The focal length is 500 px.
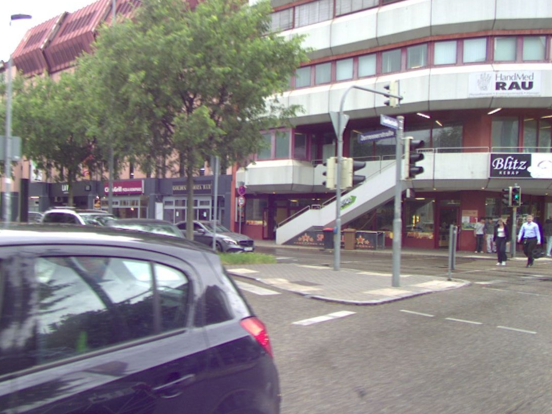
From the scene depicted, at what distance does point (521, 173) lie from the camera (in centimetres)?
2509

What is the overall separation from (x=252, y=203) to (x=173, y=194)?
21.7 feet

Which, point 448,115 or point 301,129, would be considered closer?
point 448,115

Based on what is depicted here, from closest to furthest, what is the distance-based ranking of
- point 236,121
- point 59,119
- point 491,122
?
point 236,121 → point 59,119 → point 491,122

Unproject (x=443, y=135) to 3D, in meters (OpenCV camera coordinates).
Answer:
(8.61, -3.59, 28.41)

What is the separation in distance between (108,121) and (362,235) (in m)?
14.4

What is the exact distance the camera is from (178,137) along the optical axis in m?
14.7

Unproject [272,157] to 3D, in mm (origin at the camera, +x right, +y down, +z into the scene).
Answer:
(-263, -2856, 30463)

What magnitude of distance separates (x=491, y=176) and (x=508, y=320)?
18.6 metres

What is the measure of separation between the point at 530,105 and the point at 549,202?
23.8 ft

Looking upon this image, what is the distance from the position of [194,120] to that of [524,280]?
9.40m

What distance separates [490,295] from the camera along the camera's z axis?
1047 cm

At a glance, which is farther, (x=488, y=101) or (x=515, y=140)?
(x=515, y=140)

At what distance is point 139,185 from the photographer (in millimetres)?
38530

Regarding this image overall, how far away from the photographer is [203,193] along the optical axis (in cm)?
3602

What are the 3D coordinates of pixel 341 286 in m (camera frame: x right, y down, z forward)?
(1.32, 1.61, 10.80)

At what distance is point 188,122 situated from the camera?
13.9 m

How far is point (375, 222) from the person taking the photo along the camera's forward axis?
1182 inches

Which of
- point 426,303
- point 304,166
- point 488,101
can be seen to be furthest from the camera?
point 304,166

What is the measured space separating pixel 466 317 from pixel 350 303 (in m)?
1.79

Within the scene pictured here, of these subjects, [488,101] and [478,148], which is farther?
[478,148]

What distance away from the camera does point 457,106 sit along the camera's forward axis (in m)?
25.9

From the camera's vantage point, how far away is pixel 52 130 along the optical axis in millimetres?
18176
